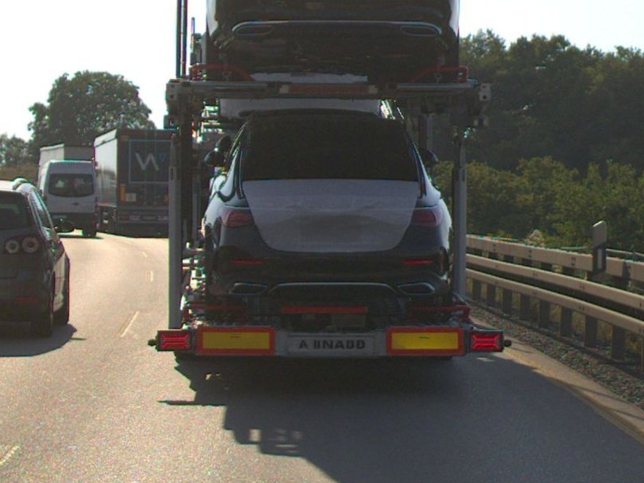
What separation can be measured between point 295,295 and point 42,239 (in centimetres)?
767

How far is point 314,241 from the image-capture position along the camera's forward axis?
19509 mm

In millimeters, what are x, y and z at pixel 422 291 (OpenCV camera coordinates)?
(714, 353, 19563)

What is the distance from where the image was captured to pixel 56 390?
797 inches

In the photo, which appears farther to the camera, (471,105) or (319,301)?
(471,105)

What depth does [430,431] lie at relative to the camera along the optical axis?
55.9ft

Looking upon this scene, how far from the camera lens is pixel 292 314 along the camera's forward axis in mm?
21878

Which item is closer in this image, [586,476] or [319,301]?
[586,476]

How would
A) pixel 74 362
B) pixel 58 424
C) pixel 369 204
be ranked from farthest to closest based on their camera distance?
pixel 74 362 → pixel 369 204 → pixel 58 424

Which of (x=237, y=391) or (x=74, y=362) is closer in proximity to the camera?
(x=237, y=391)

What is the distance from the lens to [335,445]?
1622 centimetres

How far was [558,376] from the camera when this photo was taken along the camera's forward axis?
22.1 meters

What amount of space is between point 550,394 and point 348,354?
157 cm

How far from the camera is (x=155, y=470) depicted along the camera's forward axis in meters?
14.7

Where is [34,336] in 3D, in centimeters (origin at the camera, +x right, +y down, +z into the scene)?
(-280, 92, 2696)

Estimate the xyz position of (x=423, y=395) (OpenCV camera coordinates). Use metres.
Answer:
(0.73, 1.11, 19.95)

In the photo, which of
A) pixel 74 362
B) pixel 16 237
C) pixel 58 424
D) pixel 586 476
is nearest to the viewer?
pixel 586 476

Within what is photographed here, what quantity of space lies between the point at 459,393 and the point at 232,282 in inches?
123

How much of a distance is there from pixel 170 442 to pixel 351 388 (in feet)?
14.3

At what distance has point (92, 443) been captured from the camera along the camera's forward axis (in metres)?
16.2

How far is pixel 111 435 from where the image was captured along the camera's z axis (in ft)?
53.9

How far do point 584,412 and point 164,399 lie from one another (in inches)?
119

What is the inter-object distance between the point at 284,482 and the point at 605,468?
192cm
